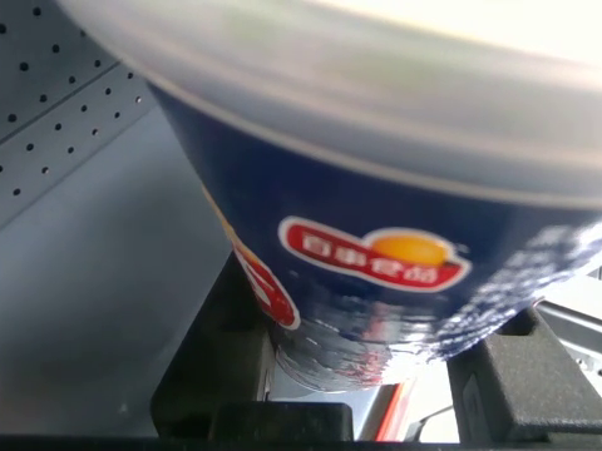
If you measured from the camera, would pixel (x=566, y=321) or pixel (x=97, y=154) be closer? Answer: Pixel (x=97, y=154)
Pixel (x=82, y=246) — depth? Answer: 301 millimetres
Estimate the camera's range to pixel (x=117, y=120). Answer: 363 millimetres
How distant is pixel (x=153, y=186) from pixel (x=97, y=154)? Answer: 64 millimetres
If I'm looking through this camera, how far away is pixel (x=15, y=217)? Answer: 313 millimetres
